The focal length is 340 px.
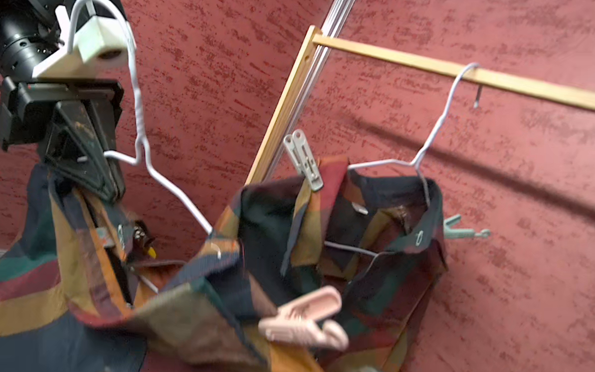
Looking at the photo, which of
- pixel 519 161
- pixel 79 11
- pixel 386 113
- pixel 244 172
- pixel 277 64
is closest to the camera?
pixel 79 11

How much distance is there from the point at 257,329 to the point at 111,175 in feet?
0.532

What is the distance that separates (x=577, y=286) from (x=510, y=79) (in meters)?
0.251

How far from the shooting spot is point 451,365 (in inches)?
20.79

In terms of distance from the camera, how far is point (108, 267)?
25.6 cm

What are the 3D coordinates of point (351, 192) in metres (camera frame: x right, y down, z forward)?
(0.058, 0.007, 0.415)

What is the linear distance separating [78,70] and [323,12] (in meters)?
0.731

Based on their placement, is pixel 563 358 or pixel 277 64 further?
pixel 277 64

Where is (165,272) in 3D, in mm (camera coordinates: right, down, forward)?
(-115, 70, 274)

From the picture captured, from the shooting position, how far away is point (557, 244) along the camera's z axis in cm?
48.4

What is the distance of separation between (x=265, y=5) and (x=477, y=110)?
475mm

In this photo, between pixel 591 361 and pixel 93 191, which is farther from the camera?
pixel 591 361

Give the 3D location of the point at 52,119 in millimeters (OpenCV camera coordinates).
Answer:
(-197, -50, 241)

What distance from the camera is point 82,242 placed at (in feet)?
0.843

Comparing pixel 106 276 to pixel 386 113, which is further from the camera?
pixel 386 113

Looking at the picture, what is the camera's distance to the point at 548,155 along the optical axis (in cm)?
51.4

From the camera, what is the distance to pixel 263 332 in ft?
0.723

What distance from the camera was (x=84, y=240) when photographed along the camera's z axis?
259 millimetres

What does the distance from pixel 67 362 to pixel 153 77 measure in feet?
1.962

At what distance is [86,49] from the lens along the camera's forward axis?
216 millimetres

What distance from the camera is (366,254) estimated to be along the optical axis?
459 millimetres

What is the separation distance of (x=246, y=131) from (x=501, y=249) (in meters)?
0.579

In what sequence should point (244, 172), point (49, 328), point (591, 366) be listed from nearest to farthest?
1. point (49, 328)
2. point (591, 366)
3. point (244, 172)
